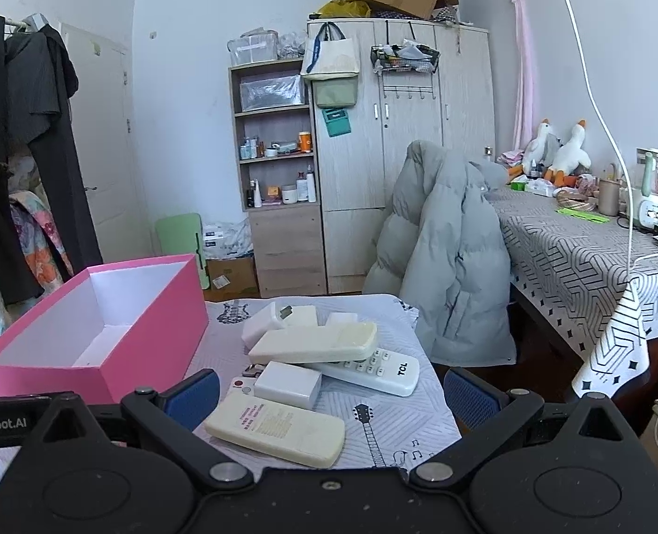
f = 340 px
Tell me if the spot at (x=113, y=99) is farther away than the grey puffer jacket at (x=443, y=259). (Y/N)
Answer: Y
